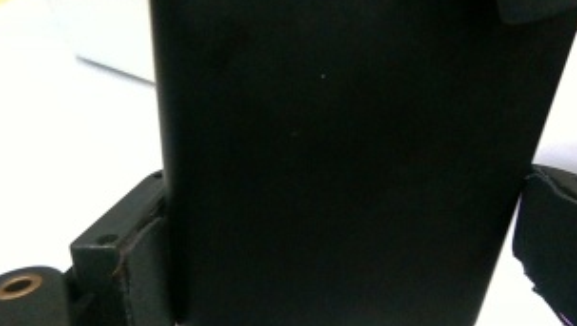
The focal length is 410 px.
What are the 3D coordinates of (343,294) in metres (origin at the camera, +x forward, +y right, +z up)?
(0.080, 0.011, -0.026)

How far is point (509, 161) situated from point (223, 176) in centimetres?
5.7

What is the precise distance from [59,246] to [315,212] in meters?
0.189

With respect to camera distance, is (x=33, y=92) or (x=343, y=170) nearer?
(x=343, y=170)

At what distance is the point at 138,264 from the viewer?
68mm

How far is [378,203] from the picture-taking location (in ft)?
0.243

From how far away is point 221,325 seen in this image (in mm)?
75

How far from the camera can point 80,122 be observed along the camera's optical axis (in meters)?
0.270

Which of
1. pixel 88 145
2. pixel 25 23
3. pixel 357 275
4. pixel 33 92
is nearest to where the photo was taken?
pixel 357 275

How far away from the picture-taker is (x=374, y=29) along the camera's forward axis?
0.196 feet

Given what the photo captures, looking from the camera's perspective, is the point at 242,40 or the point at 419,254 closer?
the point at 242,40

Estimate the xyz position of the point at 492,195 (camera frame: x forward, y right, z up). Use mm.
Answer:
(83, 43, -7)

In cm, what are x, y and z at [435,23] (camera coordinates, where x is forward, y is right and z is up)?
(6.1, 2.2, 2.1)

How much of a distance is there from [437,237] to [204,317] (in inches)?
1.87

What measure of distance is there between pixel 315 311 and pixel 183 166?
0.128ft

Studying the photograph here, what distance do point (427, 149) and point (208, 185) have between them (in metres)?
0.038

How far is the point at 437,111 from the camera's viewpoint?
0.227 ft

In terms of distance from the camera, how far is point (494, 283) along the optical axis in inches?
8.12

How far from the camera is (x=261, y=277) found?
0.073 metres

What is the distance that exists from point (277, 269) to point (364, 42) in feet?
0.135

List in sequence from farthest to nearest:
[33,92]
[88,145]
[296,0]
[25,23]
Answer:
[25,23]
[33,92]
[88,145]
[296,0]

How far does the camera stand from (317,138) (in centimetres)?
6.6

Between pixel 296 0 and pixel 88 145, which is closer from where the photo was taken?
pixel 296 0
